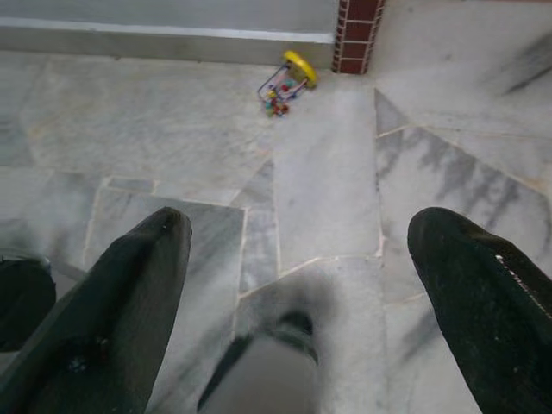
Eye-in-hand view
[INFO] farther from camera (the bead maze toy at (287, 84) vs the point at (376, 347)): The bead maze toy at (287, 84).
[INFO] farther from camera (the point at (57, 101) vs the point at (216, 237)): The point at (57, 101).
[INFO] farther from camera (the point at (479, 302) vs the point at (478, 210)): The point at (478, 210).
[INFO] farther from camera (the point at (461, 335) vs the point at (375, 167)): The point at (375, 167).
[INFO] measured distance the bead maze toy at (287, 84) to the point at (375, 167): 261 millimeters.
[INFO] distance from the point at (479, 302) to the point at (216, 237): 644 millimeters.
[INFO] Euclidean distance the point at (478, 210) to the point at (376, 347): 320 millimeters.
